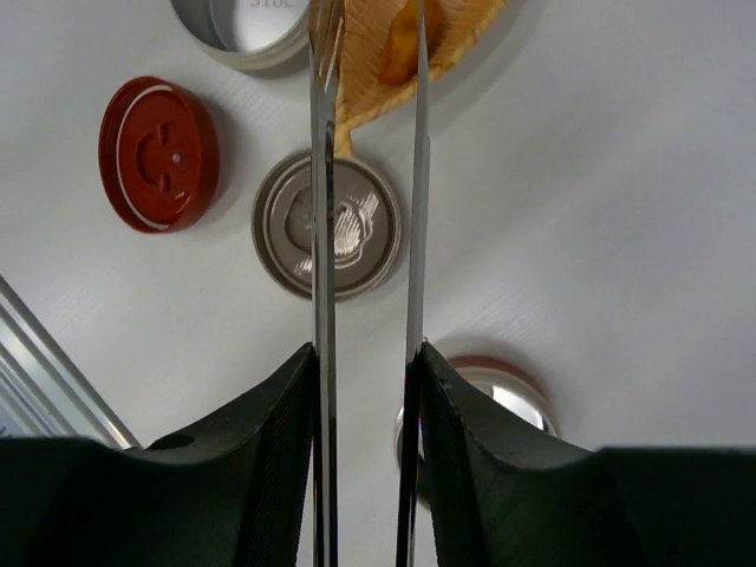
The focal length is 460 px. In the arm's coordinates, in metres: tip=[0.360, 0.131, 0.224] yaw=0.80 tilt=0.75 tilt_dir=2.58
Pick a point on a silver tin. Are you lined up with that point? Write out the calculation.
Silver tin: at (248, 34)
Where the gripper would land, going straight down: (419, 277)
Gap right in the image ≈ -0.132 m
Gap up in the image ≈ 0.179 m
Image right, in the arm's axes = (cos(yaw), sin(yaw)) = (cos(0.80), sin(0.80)) = (0.697, 0.717)
Image up, in the arm's axes = (-sin(yaw), cos(yaw)) = (-0.717, 0.697)
Move = gap right × image right + gap up × image up = -0.132 × (0.697, 0.717) + 0.179 × (-0.717, 0.697) = (-0.220, 0.030) m
Target = tip + move = (0.360, 0.131) + (-0.220, 0.030) = (0.140, 0.161) m
Distance to move = √((-0.220)² + 0.030²) = 0.222 m
Lined up (within 0.02 m)? 0.222 ≥ 0.02, so no
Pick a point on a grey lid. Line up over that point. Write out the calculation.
Grey lid: at (369, 223)
Where the gripper would land, going straight down: (419, 277)
Gap right in the image ≈ -0.039 m
Gap up in the image ≈ 0.039 m
Image right, in the arm's axes = (cos(yaw), sin(yaw)) = (cos(0.80), sin(0.80)) = (0.697, 0.717)
Image up, in the arm's axes = (-sin(yaw), cos(yaw)) = (-0.717, 0.697)
Move = gap right × image right + gap up × image up = -0.039 × (0.697, 0.717) + 0.039 × (-0.717, 0.697) = (-0.055, -0.001) m
Target = tip + move = (0.360, 0.131) + (-0.055, -0.001) = (0.305, 0.130) m
Distance to move = √((-0.055)² + (-0.001)²) = 0.055 m
Lined up before the move (within 0.02 m)? 0.055 ≥ 0.02, so no
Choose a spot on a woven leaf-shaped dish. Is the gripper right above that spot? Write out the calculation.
Woven leaf-shaped dish: at (366, 99)
Where the gripper would land, going straight down: (419, 277)
Gap right in the image ≈ -0.036 m
Gap up in the image ≈ 0.121 m
Image right, in the arm's axes = (cos(yaw), sin(yaw)) = (cos(0.80), sin(0.80)) = (0.697, 0.717)
Image up, in the arm's axes = (-sin(yaw), cos(yaw)) = (-0.717, 0.697)
Move = gap right × image right + gap up × image up = -0.036 × (0.697, 0.717) + 0.121 × (-0.717, 0.697) = (-0.112, 0.059) m
Target = tip + move = (0.360, 0.131) + (-0.112, 0.059) = (0.248, 0.190) m
Distance to move = √((-0.112)² + 0.059²) = 0.127 m
Lined up (within 0.02 m)? 0.127 ≥ 0.02, so no
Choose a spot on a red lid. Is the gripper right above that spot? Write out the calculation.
Red lid: at (158, 138)
Where the gripper would land, going straight down: (419, 277)
Gap right in the image ≈ -0.203 m
Gap up in the image ≈ 0.103 m
Image right, in the arm's axes = (cos(yaw), sin(yaw)) = (cos(0.80), sin(0.80)) = (0.697, 0.717)
Image up, in the arm's axes = (-sin(yaw), cos(yaw)) = (-0.717, 0.697)
Move = gap right × image right + gap up × image up = -0.203 × (0.697, 0.717) + 0.103 × (-0.717, 0.697) = (-0.215, -0.074) m
Target = tip + move = (0.360, 0.131) + (-0.215, -0.074) = (0.145, 0.057) m
Distance to move = √((-0.215)² + (-0.074)²) = 0.227 m
Lined up (within 0.02 m)? 0.227 ≥ 0.02, so no
